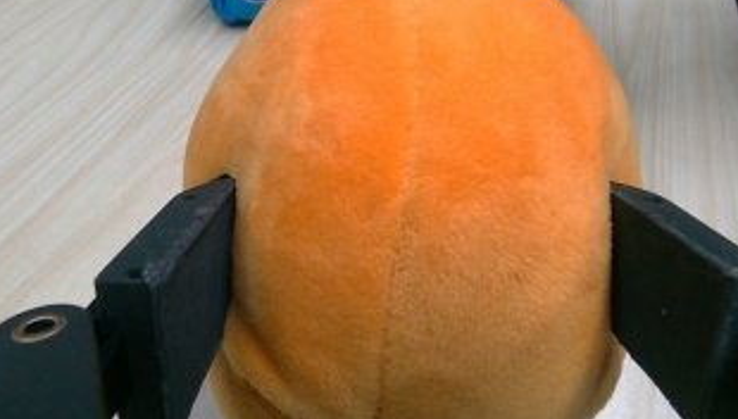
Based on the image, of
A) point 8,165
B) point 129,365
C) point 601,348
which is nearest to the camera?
point 129,365

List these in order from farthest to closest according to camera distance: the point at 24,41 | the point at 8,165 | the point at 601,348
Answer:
the point at 24,41
the point at 8,165
the point at 601,348

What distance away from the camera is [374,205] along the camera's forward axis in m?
0.071

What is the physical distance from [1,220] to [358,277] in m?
0.198

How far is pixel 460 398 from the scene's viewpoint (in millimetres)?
72

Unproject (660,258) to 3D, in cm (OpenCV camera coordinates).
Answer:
(4.1, 0.7, 7.3)

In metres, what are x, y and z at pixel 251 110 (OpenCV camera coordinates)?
(-0.019, -0.016, 0.085)

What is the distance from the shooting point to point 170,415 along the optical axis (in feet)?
0.215

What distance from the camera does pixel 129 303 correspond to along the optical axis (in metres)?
0.061

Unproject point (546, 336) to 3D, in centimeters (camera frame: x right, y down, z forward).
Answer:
(2.5, 1.8, 7.4)

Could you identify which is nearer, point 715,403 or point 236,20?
point 715,403

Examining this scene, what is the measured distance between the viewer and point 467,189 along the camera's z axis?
71mm

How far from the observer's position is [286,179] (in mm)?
77

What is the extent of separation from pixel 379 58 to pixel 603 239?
0.145 feet

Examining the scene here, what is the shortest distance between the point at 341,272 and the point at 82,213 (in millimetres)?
176

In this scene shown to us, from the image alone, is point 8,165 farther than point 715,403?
Yes

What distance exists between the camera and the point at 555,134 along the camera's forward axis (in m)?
0.077

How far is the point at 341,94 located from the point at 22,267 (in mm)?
174

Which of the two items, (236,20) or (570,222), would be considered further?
(236,20)

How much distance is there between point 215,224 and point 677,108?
0.826 ft

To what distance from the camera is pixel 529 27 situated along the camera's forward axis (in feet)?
0.265

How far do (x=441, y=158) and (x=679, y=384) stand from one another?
44 millimetres

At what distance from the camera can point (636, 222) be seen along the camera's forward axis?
3.07 inches
